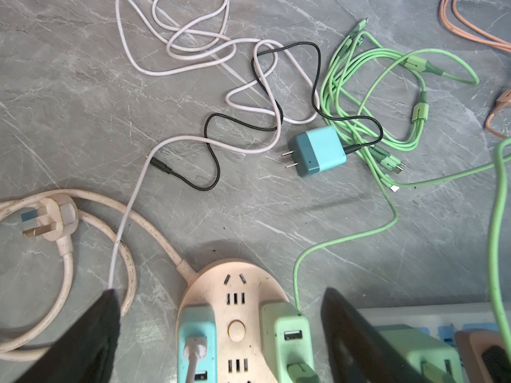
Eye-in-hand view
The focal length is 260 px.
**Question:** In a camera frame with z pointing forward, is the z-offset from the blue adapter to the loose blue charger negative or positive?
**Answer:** Positive

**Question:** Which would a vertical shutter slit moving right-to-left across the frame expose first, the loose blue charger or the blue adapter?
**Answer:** The loose blue charger

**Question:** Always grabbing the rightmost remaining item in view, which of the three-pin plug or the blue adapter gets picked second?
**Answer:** The three-pin plug

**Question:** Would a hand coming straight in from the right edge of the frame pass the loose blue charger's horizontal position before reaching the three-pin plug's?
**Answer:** Yes

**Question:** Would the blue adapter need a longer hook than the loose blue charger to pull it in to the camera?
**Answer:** No

